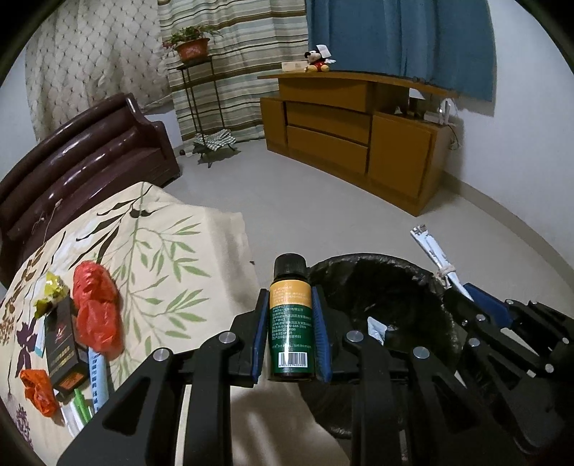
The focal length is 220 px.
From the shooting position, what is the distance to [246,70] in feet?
4.991

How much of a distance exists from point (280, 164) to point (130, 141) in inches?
55.70

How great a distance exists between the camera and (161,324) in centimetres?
13.3

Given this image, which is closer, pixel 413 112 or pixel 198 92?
pixel 413 112

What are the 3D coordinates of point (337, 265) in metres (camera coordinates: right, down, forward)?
(0.067, 0.035, 0.305)

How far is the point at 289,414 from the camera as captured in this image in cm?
10.4

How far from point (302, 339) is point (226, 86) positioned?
217.8cm

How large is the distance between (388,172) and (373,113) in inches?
12.67

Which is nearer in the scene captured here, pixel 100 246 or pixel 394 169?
pixel 100 246

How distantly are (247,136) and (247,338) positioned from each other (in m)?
2.231

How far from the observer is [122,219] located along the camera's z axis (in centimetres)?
26.8

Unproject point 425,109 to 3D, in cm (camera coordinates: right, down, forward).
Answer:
(75.9, -73.5, 89.8)

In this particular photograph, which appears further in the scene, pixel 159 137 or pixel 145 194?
pixel 159 137

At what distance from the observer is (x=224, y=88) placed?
62.86 inches

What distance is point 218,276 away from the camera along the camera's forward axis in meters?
0.167

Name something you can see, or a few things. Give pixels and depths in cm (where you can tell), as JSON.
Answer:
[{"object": "yellow wrapper", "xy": [50, 296]}, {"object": "bin", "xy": [391, 283], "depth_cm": 30.0}, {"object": "small bottle", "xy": [291, 323], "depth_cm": 9.5}, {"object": "table", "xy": [186, 229], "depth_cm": 20.8}, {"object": "dark box", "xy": [62, 353]}]

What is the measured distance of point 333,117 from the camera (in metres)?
1.091

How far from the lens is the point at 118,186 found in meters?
1.209
